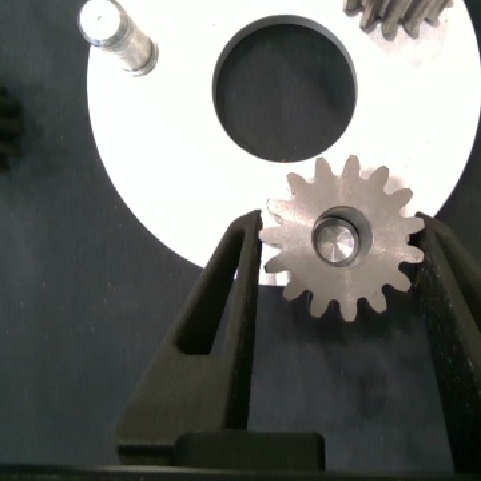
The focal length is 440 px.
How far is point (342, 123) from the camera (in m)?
0.159
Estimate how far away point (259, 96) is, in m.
0.158
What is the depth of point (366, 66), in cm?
15.3
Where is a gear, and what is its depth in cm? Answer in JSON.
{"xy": [340, 235], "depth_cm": 12.4}
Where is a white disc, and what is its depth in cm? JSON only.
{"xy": [190, 181], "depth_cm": 15.3}
